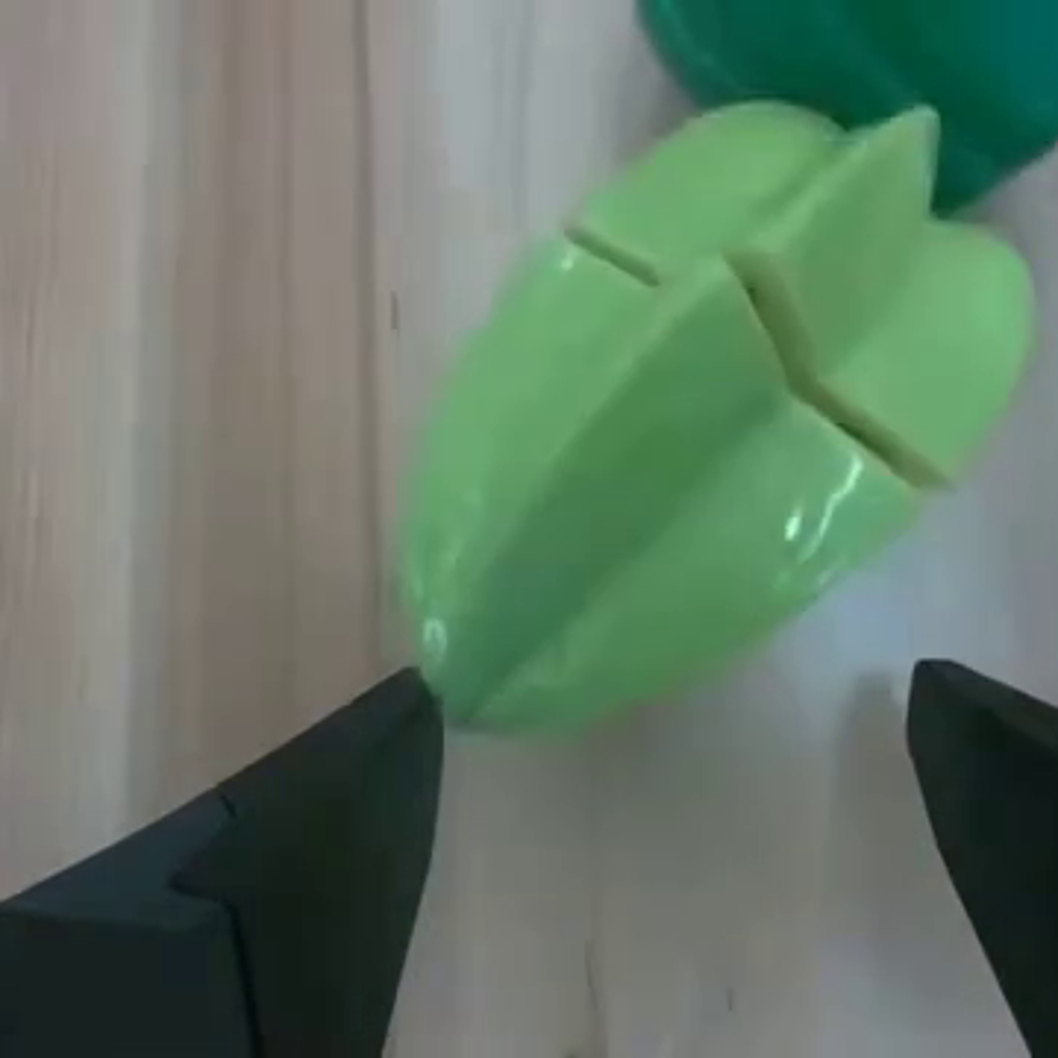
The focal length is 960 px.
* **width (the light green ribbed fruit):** 4.6 cm.
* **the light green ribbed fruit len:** 6.9 cm.
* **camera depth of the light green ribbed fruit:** 9.0 cm.
